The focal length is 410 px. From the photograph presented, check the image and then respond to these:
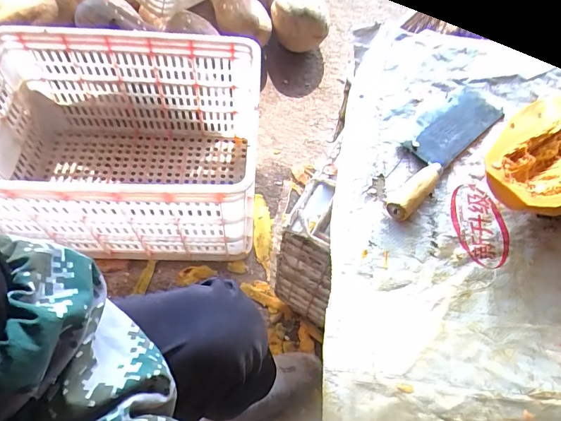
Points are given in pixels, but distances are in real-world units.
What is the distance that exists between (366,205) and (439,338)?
0.180m

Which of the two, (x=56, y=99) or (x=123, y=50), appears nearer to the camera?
(x=123, y=50)

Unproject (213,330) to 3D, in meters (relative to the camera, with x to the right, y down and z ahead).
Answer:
(-0.058, 0.103, 0.355)

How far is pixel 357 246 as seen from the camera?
49.9 centimetres

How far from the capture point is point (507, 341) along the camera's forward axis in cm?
45.1

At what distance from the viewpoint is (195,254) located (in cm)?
82.3

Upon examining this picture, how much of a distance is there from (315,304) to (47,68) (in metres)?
0.683

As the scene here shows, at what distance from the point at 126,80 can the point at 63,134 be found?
23.4 centimetres

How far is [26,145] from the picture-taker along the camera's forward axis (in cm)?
84.0

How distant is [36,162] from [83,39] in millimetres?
300

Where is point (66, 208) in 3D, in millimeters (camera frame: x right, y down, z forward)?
(-345, -3, 663)

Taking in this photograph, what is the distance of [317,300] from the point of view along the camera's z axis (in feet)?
2.243

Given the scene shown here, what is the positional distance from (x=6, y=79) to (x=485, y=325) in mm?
876

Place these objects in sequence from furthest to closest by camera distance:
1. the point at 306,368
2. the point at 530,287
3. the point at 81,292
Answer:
1. the point at 306,368
2. the point at 530,287
3. the point at 81,292

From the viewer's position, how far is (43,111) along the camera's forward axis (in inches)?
34.47

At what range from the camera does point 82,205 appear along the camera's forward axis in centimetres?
64.9

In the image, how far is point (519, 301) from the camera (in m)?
0.478

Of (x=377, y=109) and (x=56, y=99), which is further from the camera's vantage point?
(x=56, y=99)

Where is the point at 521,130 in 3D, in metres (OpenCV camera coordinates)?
(0.295, -0.098, 0.502)

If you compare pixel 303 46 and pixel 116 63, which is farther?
pixel 303 46

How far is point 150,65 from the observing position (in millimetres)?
794

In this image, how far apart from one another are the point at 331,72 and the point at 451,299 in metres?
0.869

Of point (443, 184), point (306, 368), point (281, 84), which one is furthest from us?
point (281, 84)
